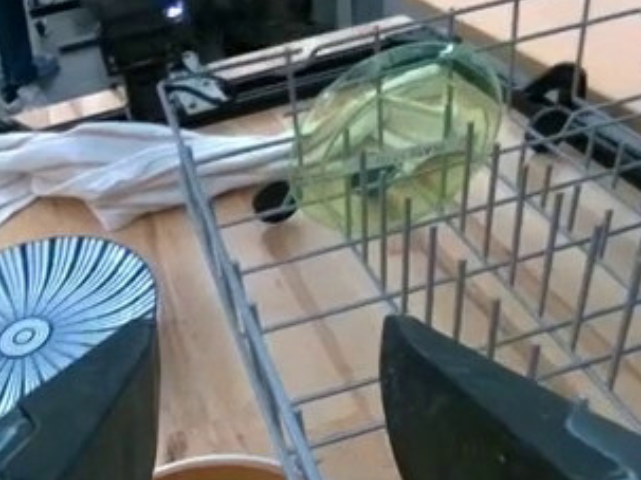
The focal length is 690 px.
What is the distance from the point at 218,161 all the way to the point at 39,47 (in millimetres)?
2923

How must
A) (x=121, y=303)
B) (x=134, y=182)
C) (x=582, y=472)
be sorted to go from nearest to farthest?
(x=582, y=472) < (x=121, y=303) < (x=134, y=182)

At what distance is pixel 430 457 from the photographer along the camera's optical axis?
9.2 centimetres

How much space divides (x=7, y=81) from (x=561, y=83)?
98.63 inches

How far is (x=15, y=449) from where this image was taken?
0.06 m

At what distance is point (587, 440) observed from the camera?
70 millimetres

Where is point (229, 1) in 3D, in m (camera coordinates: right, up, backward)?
(-0.059, 0.151, -0.430)

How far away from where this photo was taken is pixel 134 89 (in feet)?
2.49

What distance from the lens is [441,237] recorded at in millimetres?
604

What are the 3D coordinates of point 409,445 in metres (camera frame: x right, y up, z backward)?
(0.012, -0.029, -0.099)

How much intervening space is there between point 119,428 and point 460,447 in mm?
40

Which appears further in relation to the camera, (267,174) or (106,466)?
(267,174)

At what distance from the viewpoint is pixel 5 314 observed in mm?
521

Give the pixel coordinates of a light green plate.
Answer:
(396, 142)

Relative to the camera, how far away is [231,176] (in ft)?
2.23

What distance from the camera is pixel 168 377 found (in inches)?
19.31

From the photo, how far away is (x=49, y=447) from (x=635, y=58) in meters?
0.89

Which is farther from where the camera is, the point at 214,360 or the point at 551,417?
the point at 214,360
